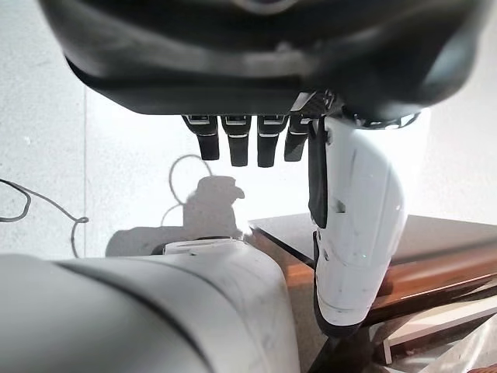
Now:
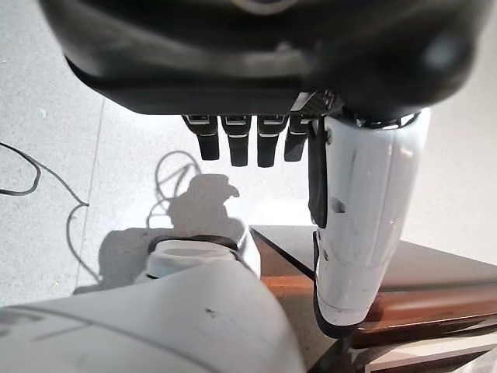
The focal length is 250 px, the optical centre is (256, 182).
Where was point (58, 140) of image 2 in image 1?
[46, 164]
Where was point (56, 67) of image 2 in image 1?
[33, 93]
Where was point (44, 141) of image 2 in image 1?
[32, 168]
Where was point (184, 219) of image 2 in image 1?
[182, 224]
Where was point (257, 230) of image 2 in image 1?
[257, 225]
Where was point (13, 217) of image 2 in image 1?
[13, 247]
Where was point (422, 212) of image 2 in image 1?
[420, 183]
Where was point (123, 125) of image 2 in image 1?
[108, 140]
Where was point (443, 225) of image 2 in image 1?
[443, 193]
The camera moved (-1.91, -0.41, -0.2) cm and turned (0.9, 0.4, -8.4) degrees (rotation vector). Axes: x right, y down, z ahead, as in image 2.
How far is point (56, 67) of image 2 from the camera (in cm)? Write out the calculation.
In image 1: (33, 93)
Lens distortion: small
Without the rotation = (33, 93) rotated by (-0.9, -0.4, 8.4) degrees = (46, 65)
Disparity in x = 46 - 56 = -10 px
Pixels from centre = 46 - 256 = -210 px
Depth = (focal length * move right - pixels from centre * move ahead) / disparity = (250 * (-1.91) - (-210) * (-0.2)) / (-10) = (-477.5 - 42) / (-10) = -519.5 / (-10) = 52.0 cm
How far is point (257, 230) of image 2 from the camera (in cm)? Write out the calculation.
In image 1: (257, 225)
Lens distortion: small
Without the rotation = (257, 225) rotated by (-0.9, -0.4, 8.4) degrees = (249, 229)
Disparity in x = 249 - 257 = -8 px, too small to triangulate
Estimated depth: about 50.0 cm
